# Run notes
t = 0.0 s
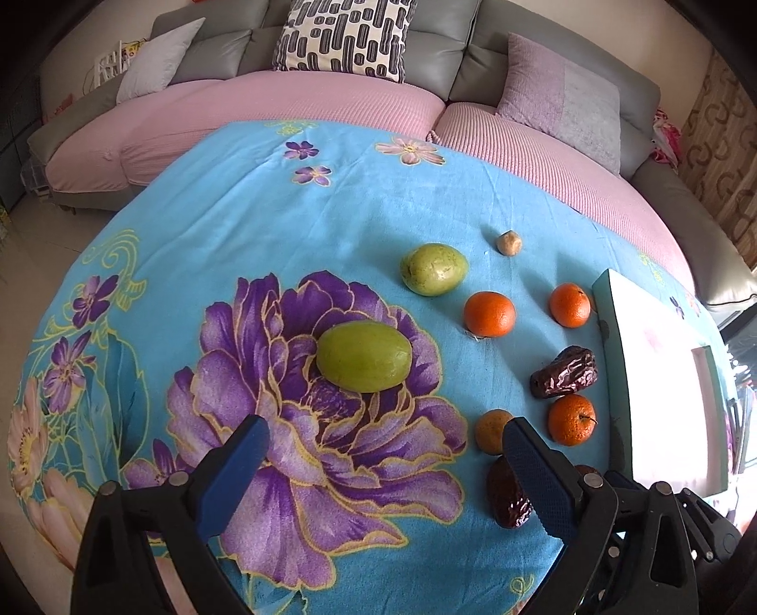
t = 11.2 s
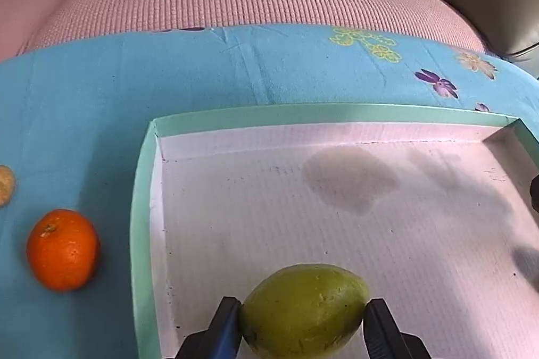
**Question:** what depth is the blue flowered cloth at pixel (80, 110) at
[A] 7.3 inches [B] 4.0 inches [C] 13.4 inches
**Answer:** A

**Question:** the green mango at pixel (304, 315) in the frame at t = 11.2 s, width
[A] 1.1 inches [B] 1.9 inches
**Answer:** B

